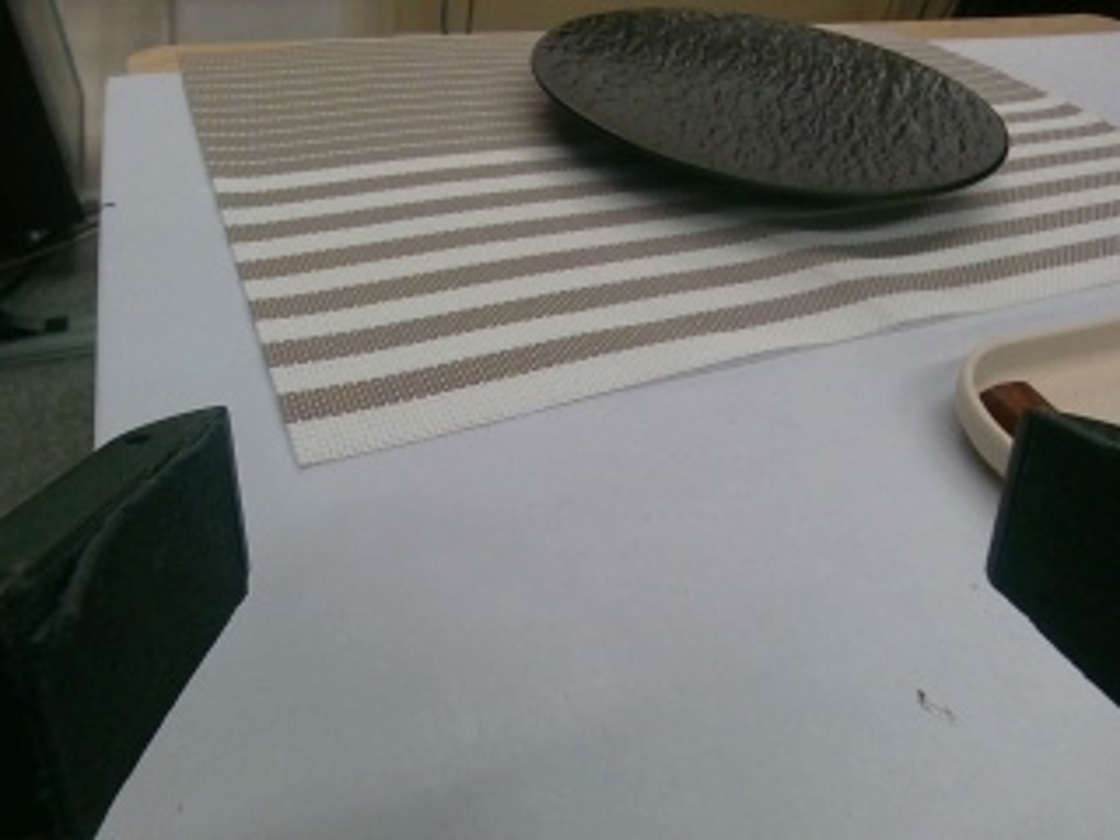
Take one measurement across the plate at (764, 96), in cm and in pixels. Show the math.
Physical size ≈ 20.4 cm
Edge pixels: (532, 55), (1006, 150)
Size in pixels = sqrt((1006 - 532)^2 + (150 - 55)^2) = 483 px
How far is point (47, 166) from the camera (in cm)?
124.5
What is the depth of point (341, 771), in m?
0.134
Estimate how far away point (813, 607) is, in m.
0.167
